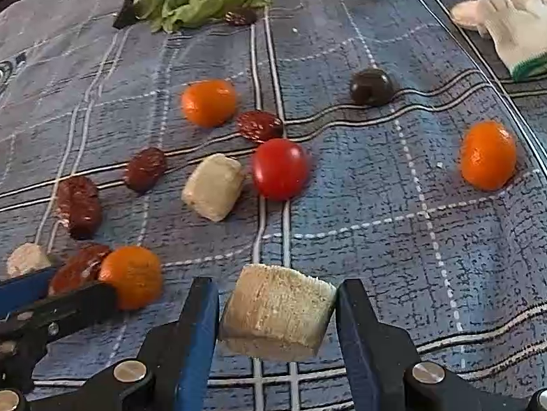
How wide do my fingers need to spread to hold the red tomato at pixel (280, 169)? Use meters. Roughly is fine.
0.03 meters
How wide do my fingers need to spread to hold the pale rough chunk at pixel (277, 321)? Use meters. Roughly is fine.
0.03 meters
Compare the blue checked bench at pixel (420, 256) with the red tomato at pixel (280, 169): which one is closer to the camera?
the blue checked bench
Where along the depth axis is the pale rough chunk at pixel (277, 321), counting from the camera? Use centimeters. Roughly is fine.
11 centimeters
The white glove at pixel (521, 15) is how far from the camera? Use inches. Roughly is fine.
10 inches
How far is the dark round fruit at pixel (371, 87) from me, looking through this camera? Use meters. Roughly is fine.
0.25 meters
